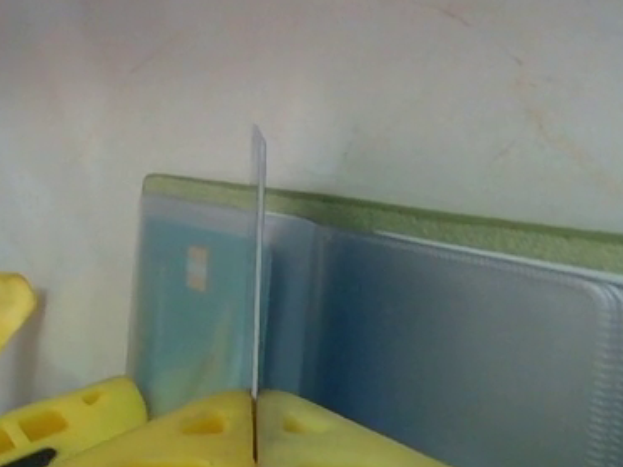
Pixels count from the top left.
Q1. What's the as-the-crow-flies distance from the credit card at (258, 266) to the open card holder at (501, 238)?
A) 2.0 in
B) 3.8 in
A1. A) 2.0 in

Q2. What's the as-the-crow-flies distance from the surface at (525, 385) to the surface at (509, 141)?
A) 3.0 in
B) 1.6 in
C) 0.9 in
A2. B) 1.6 in

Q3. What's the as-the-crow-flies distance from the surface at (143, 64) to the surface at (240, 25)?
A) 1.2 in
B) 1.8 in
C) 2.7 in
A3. B) 1.8 in

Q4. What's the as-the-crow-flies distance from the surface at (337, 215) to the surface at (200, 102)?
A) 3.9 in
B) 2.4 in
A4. B) 2.4 in

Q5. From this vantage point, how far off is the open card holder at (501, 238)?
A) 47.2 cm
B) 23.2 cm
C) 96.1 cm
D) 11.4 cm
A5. D) 11.4 cm

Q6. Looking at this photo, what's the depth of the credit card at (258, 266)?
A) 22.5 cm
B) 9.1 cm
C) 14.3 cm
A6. C) 14.3 cm

